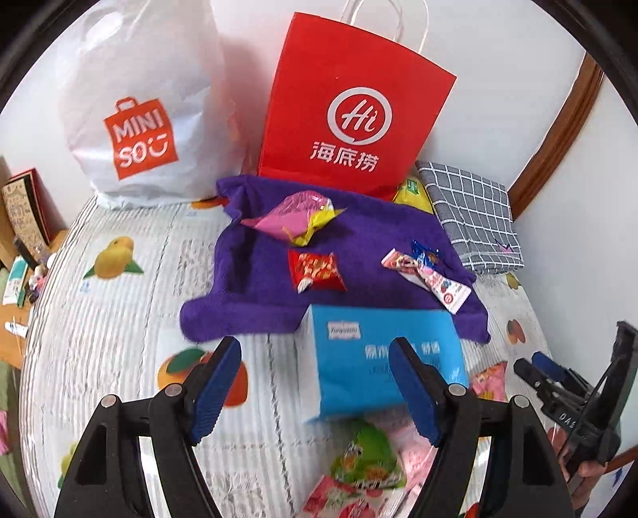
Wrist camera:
Input: Estimate the camera's range to the spot at pixel (x=396, y=274). (Unit: millimetres)
Output: approximately 318mm
Input: depth from camera for the spot at pixel (x=436, y=358)
(Unit: millimetres)
Output: approximately 188mm
Input: is the spot at pixel (x=396, y=283) nearer to camera compared to the spot at pixel (x=450, y=414)
(Y/N)
Output: N
Input: how far away is the spot at pixel (x=249, y=433) from the camera in this shot
(Unit: millimetres)
Output: approximately 168mm
Input: If I drew a straight line from the spot at pixel (x=249, y=433) to the spot at pixel (x=396, y=274), how long would it be, in millimetres?
Output: approximately 259mm
Input: Tell me whether the spot at pixel (x=283, y=352) is closer to the camera than the spot at pixel (x=321, y=379). (Y/N)
Output: N
